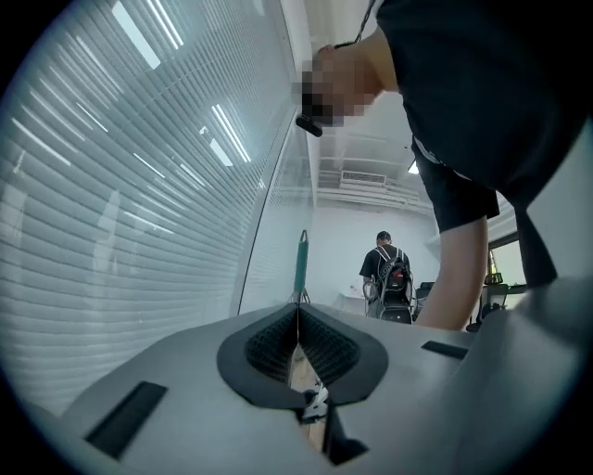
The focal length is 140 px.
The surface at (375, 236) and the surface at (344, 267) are 1.01 m apart.
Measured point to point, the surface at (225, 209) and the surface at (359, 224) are 2.94 m apart.
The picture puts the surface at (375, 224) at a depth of 2.87 m.
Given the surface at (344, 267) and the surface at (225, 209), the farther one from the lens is the surface at (344, 267).
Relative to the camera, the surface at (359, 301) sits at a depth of 2.43 m.
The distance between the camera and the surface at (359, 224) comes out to 2.88 m.
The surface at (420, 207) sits 2.52 m from the camera.
